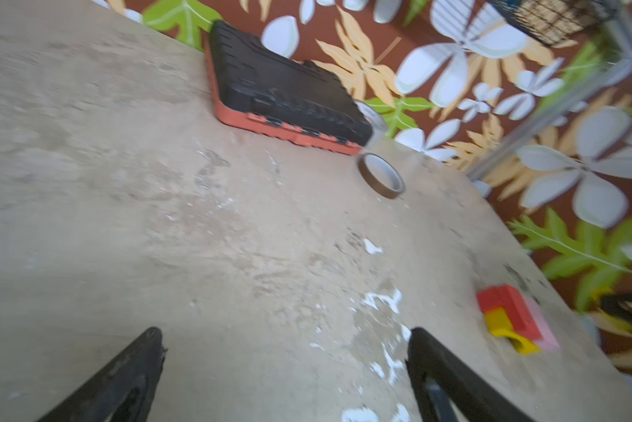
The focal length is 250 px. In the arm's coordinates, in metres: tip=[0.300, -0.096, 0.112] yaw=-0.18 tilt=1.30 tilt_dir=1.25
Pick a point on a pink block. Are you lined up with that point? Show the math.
Pink block: pixel (546, 342)
Spot straight below the gripper: (209, 399)
Offset right in the picture ≈ 0.399 m
Offset up in the picture ≈ 0.074 m
Picture right, in the arm's axes = (cos(yaw), sin(yaw)) = (cos(-0.18), sin(-0.18)) = (0.984, -0.179)
Picture up, in the arm's axes = (-sin(yaw), cos(yaw)) = (0.179, 0.984)
Move = offset right · picture right + offset up · picture up = 0.399 · (0.984, -0.179) + 0.074 · (0.179, 0.984) = (0.406, 0.001) m
New position = tip + move = (0.300, -0.096) + (0.406, 0.001) = (0.706, -0.095) m
Distance to move = √(0.406² + 0.001²) = 0.406 m
Lined up (within 0.02 m)? 0.406 ≥ 0.02, so no
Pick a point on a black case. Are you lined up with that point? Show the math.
Black case: pixel (270, 86)
Spot straight below the gripper: (209, 399)
Offset right in the picture ≈ -0.001 m
Offset up in the picture ≈ 0.309 m
Picture right, in the arm's axes = (cos(yaw), sin(yaw)) = (cos(-0.18), sin(-0.18)) = (0.984, -0.179)
Picture up, in the arm's axes = (-sin(yaw), cos(yaw)) = (0.179, 0.984)
Move = offset right · picture right + offset up · picture up = -0.001 · (0.984, -0.179) + 0.309 · (0.179, 0.984) = (0.054, 0.304) m
New position = tip + move = (0.300, -0.096) + (0.054, 0.304) = (0.354, 0.208) m
Distance to move = √(0.054² + 0.304²) = 0.309 m
Lined up (within 0.02 m)? 0.309 ≥ 0.02, so no
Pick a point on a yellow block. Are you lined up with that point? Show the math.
Yellow block: pixel (499, 325)
Spot straight below the gripper: (209, 399)
Offset right in the picture ≈ 0.368 m
Offset up in the picture ≈ 0.096 m
Picture right, in the arm's axes = (cos(yaw), sin(yaw)) = (cos(-0.18), sin(-0.18)) = (0.984, -0.179)
Picture up, in the arm's axes = (-sin(yaw), cos(yaw)) = (0.179, 0.984)
Move = offset right · picture right + offset up · picture up = 0.368 · (0.984, -0.179) + 0.096 · (0.179, 0.984) = (0.379, 0.029) m
New position = tip + move = (0.300, -0.096) + (0.379, 0.029) = (0.679, -0.067) m
Distance to move = √(0.379² + 0.029²) = 0.380 m
Lined up (within 0.02 m)? 0.380 ≥ 0.02, so no
